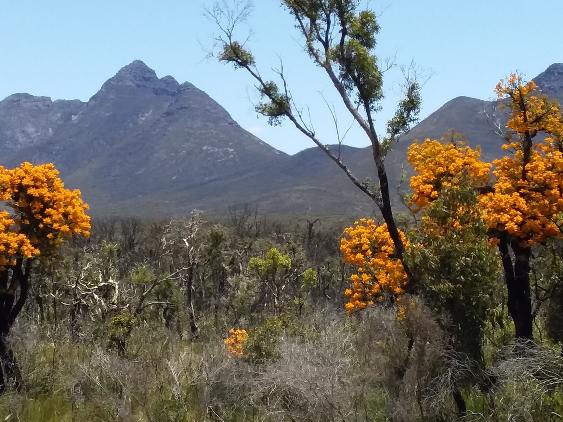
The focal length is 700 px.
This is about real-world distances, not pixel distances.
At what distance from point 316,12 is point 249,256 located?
105 ft

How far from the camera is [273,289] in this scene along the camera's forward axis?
36.4 m

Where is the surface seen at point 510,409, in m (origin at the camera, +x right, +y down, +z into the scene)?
(4.41, 3.83, 13.46)

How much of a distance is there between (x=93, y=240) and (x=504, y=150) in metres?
44.0

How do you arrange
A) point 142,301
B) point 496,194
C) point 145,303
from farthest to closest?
1. point 145,303
2. point 142,301
3. point 496,194

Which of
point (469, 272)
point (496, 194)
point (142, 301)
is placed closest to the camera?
point (469, 272)

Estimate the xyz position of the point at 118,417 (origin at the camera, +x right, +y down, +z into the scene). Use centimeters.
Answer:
(-306, 389, 1332)

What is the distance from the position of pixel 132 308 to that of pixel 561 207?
69.0ft

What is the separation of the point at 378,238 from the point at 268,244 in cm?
2098

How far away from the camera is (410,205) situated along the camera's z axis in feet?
59.3

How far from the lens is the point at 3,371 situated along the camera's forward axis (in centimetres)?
1807

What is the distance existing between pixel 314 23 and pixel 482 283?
22.8 feet

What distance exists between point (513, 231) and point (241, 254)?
94.2 feet

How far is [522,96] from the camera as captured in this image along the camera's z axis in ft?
59.6

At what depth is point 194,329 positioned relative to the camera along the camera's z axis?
105ft

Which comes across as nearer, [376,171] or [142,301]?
[376,171]

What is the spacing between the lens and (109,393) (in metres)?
14.4

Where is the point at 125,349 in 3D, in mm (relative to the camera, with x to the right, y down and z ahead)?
(-4703, 4190, 21298)

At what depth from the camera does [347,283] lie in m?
44.8

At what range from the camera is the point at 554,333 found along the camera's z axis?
19.0m

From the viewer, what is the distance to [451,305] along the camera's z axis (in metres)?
15.1

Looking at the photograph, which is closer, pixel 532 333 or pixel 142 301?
pixel 532 333

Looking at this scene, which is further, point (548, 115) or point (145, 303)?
point (145, 303)
